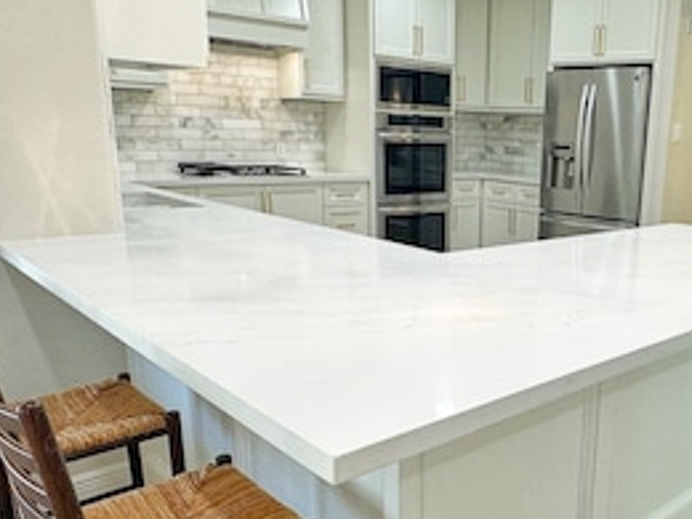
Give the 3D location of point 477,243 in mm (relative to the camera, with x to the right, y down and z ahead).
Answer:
(1088, -119, 5338)

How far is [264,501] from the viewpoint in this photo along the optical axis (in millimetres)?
1271

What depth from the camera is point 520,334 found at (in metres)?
1.17

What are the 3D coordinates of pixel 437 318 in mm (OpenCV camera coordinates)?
(184, 113, 1276)

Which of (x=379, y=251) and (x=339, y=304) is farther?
(x=379, y=251)

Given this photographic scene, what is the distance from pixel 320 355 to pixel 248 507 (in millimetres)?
357

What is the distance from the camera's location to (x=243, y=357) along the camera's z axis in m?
1.10

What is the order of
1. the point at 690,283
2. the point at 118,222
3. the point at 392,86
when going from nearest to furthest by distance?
the point at 690,283 < the point at 118,222 < the point at 392,86

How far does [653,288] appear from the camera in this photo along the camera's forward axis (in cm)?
150

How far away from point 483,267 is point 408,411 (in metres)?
0.91

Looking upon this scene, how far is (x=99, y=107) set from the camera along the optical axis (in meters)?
2.26

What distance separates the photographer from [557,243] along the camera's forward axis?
2.07m

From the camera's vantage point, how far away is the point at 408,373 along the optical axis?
1003mm

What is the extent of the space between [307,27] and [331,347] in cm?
389

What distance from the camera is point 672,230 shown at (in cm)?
238

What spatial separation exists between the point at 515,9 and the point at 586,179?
1.60m

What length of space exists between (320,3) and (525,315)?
3904mm

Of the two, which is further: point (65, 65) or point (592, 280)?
point (65, 65)

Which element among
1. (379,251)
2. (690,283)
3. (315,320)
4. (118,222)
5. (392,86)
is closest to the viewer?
(315,320)

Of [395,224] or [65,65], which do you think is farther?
[395,224]

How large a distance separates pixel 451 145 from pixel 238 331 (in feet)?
13.5

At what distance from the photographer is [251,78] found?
4.90 meters

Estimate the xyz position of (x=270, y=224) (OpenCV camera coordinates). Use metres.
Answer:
(-0.21, -0.11, 2.42)
